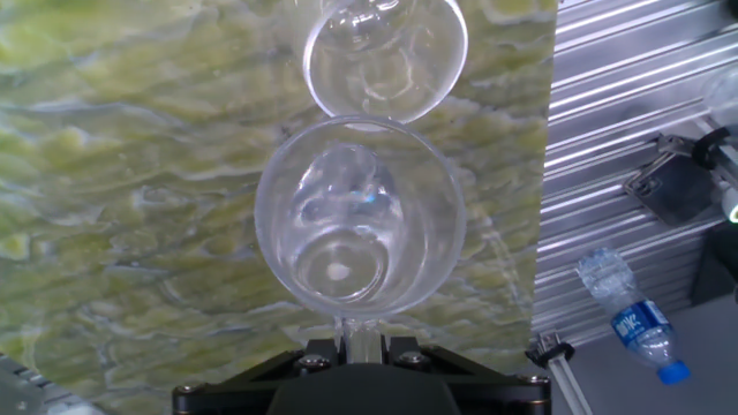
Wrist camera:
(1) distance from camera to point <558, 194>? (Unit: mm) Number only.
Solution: 591
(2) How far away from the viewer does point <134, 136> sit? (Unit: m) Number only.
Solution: 0.401
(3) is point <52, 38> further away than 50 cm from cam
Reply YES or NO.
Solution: NO
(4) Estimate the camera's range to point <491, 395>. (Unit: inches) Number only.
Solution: 5.2
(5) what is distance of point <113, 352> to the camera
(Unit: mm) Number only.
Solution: 603
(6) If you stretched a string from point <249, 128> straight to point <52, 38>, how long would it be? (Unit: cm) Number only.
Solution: 14.4
